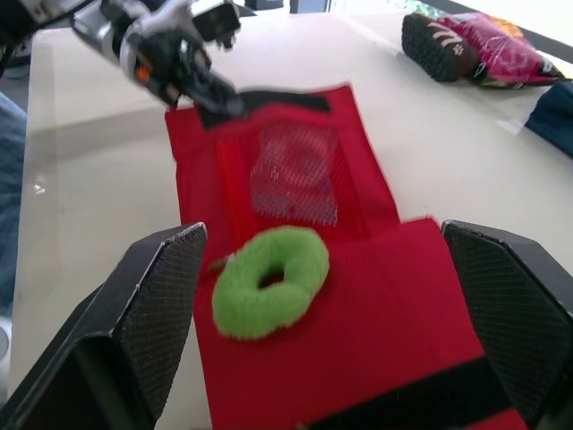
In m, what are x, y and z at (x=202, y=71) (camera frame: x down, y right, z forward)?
(-0.127, -0.076, 0.310)

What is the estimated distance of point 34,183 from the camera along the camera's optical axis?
1.112 ft

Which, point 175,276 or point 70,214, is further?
point 70,214

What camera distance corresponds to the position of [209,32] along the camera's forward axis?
339mm

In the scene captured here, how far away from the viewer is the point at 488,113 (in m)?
0.504

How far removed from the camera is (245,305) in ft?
0.618

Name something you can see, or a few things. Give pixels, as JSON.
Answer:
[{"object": "ring", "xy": [269, 280]}]

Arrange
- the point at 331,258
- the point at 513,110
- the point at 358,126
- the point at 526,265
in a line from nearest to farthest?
1. the point at 526,265
2. the point at 331,258
3. the point at 358,126
4. the point at 513,110

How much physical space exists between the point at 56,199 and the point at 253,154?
194mm

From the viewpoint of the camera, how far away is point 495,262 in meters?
0.076

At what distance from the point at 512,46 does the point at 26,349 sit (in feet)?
2.241

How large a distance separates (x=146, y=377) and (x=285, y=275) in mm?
151

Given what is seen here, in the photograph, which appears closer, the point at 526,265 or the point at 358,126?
the point at 526,265

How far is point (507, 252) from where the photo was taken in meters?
0.072

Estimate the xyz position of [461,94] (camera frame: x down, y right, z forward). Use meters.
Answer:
(-0.185, 0.269, 0.539)

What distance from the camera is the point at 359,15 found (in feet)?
2.543

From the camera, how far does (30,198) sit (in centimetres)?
32.4

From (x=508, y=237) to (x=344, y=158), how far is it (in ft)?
0.780
